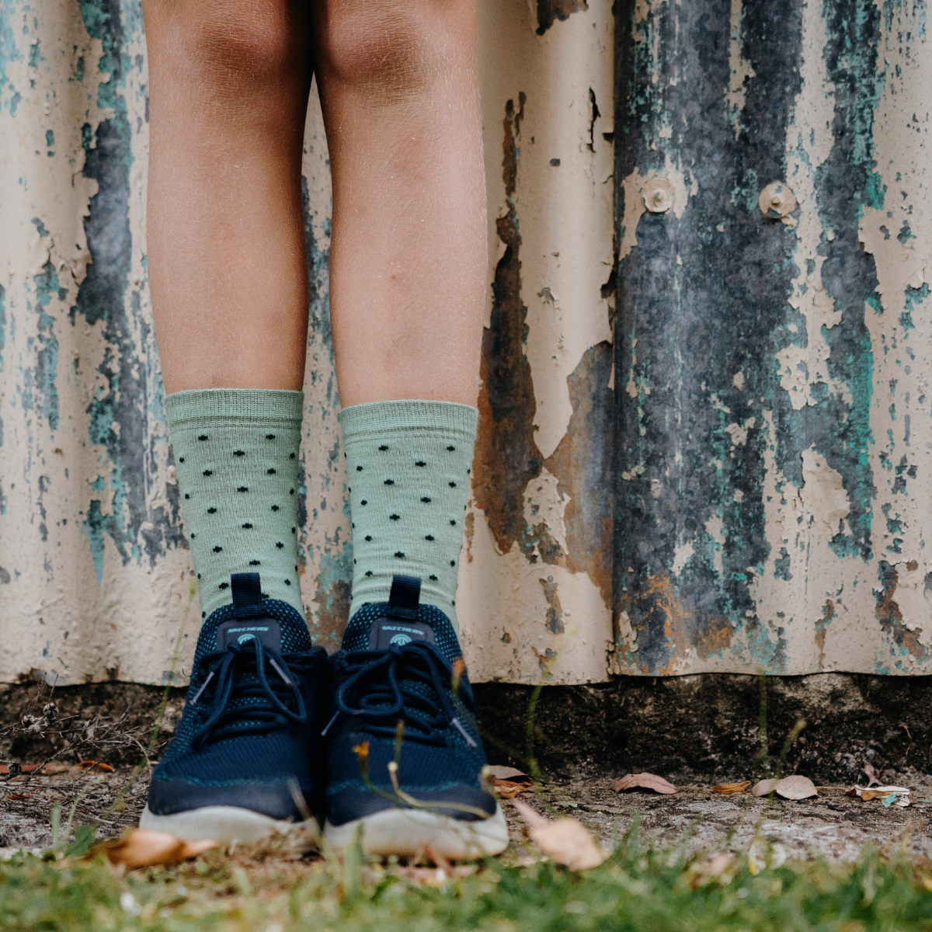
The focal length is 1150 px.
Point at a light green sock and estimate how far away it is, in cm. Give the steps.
Position in the image: (239, 488)
Edge pixels: (228, 603), (230, 388)
Apparent size = √((230 − 228)² + (603 − 388)²) = 215 px
True size ≈ 12.0 cm
Distance from the camera = focal length × true size ÷ apparent size = 1150 × 12.0 ÷ 215 = 64.2 cm
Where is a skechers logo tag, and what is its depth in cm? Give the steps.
Position in the image: (398, 634)
Edge pixels: (369, 635), (432, 631)
Apparent size = √((432 − 369)² + (635 − 631)²) = 63 px
True size ≈ 3.4 cm
Distance from the camera = focal length × true size ÷ apparent size = 1150 × 3.4 ÷ 63 = 62.1 cm
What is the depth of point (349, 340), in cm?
63.2
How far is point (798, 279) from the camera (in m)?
0.77
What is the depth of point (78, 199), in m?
0.80
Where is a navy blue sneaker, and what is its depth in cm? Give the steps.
Position in the image: (430, 732)
Edge pixels: (394, 579), (422, 850)
Apparent size = √((422 − 394)² + (850 − 579)²) = 272 px
True size ≈ 13.6 cm
Distance from the camera = focal length × true size ÷ apparent size = 1150 × 13.6 ÷ 272 = 57.5 cm
